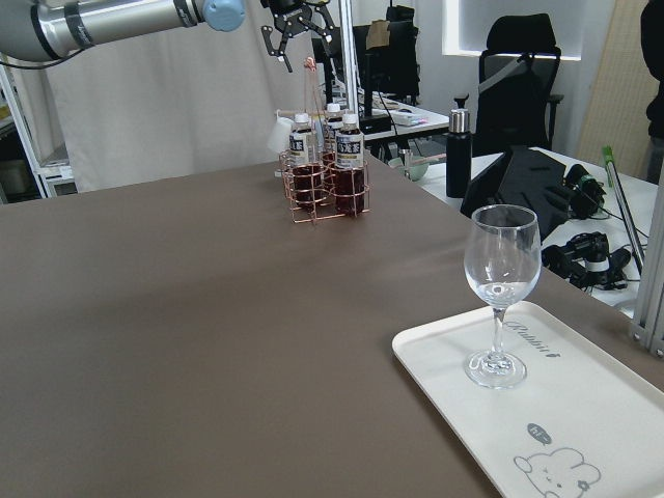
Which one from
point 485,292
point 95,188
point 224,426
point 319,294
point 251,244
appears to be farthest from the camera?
point 95,188

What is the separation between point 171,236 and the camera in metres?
1.231

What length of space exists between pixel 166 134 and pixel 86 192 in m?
0.336

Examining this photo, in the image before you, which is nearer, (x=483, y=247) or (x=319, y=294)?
(x=483, y=247)

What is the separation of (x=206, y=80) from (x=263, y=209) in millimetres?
537

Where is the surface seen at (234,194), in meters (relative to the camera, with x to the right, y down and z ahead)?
(-0.319, -0.172, 1.559)

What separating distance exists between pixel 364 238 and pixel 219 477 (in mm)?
666

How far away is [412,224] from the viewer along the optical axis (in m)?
1.139

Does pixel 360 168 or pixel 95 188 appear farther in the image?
pixel 95 188

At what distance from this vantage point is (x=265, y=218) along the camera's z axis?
129.6 centimetres

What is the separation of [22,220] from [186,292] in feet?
2.964

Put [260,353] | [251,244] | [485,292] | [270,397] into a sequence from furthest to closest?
1. [251,244]
2. [260,353]
3. [270,397]
4. [485,292]

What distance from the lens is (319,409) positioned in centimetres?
58.1

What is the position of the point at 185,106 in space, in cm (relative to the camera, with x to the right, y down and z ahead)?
(-49.4, -47.2, 160.2)

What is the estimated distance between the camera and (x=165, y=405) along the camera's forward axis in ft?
2.014

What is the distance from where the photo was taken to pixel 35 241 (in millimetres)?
1306

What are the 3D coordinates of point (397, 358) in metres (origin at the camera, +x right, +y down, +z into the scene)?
(0.088, 0.152, 0.657)

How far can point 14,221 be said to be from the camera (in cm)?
147.0

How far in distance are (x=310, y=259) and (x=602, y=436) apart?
0.619 m

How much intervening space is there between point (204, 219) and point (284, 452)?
0.921 meters

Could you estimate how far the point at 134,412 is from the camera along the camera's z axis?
0.607 m

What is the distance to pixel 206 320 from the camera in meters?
0.806

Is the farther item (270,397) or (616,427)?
(270,397)
